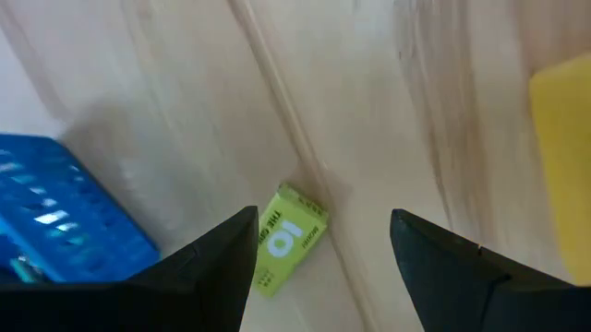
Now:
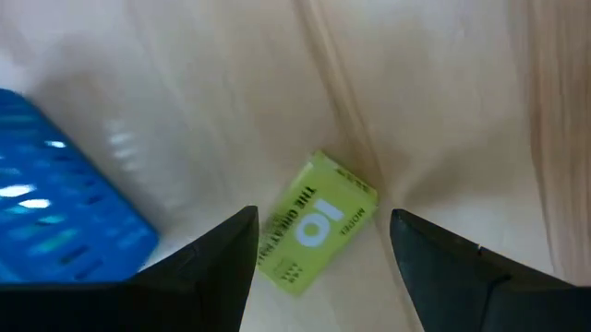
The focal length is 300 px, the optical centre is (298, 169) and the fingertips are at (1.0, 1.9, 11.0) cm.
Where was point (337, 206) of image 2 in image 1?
[298, 225]
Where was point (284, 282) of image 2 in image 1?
[260, 286]
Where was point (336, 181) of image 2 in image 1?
[297, 206]
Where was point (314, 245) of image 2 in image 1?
[282, 256]
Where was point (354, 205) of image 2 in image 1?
[310, 224]
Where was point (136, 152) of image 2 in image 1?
[143, 184]
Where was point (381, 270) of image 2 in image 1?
[337, 277]
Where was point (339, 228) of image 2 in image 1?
[300, 242]
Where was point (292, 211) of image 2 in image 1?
[265, 230]
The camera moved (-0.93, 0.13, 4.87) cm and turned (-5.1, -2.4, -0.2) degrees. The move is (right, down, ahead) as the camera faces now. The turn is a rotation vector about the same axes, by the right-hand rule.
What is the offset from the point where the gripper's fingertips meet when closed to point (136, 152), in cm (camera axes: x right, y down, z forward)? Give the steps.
In image 1: (143, 184)
Lens distortion: small
With the camera's turn undone = (143, 184) rotated by (5.1, 2.4, 0.2) degrees = (159, 157)
Disparity in x = 159 - 136 = 23 px
Pixels from centre = 159 - 298 = -139 px
Depth = (focal length * move right - pixels from centre * move ahead) / disparity = (300 * (-0.93) - (-139) * 4.87) / 23 = (-279 - (-676.93)) / 23 = 397.93 / 23 = 17.3 cm
Right of the camera = (x - centre x) * depth / focal length = (136 - 298) * 17.3 / 300 = -9.3 cm
Down from the camera = (y - centre y) * depth / focal length = (152 - 169) * 17.3 / 300 = -1.0 cm
Offset = (right, down, depth) - fingertips = (-9.3, -1.0, 17.3) - (1.0, 1.9, 11.0) = (-10.3, -2.9, 6.3) cm
If I closed now, would that point be between the fingertips? no
